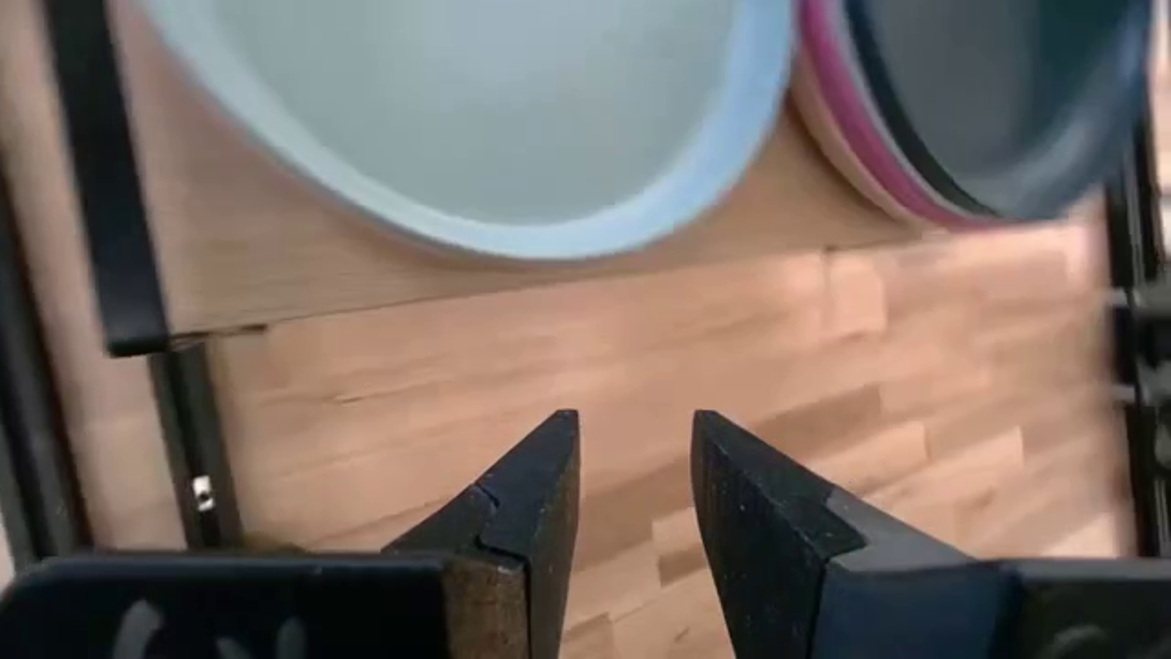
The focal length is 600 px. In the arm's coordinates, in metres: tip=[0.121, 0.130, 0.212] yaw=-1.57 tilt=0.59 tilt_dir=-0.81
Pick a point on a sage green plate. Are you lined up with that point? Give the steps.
Sage green plate: at (494, 92)
Spot straight below the gripper: (423, 387)
Error right in the image ≈ -0.007 m (measured in the arm's xy plane; from this camera angle, the point appears right of the landing spot)
Error up in the image ≈ 0.093 m
Image right, in the arm's axes = (cos(yaw), sin(yaw)) = (cos(-1.57), sin(-1.57)) = (0.001, -1.000)
Image up, in the arm's axes = (-sin(yaw), cos(yaw)) = (1.000, 0.001)
Move = error right * image right + error up * image up = -0.007 * (0.001, -1.000) + 0.093 * (1.000, 0.001) = (0.093, 0.007) m
Target = tip + move = (0.121, 0.130) + (0.093, 0.007) = (0.214, 0.137) m
Length of the move = sqrt(0.093^2 + 0.007^2) = 0.093 m
Lined up (within 0.02 m)? 0.093 >= 0.02, so no
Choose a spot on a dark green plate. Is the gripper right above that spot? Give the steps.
Dark green plate: at (990, 83)
Spot straight below the gripper: (423, 387)
Error right in the image ≈ 0.205 m
Error up in the image ≈ 0.132 m
Image right, in the arm's axes = (cos(yaw), sin(yaw)) = (cos(-1.57), sin(-1.57)) = (0.001, -1.000)
Image up, in the arm's axes = (-sin(yaw), cos(yaw)) = (1.000, 0.001)
Move = error right * image right + error up * image up = 0.205 * (0.001, -1.000) + 0.132 * (1.000, 0.001) = (0.132, -0.205) m
Target = tip + move = (0.121, 0.130) + (0.132, -0.205) = (0.253, -0.075) m
Length of the move = sqrt(0.132^2 + (-0.205)^2) = 0.244 m
Lined up (within 0.02 m)? 0.244 >= 0.02, so no
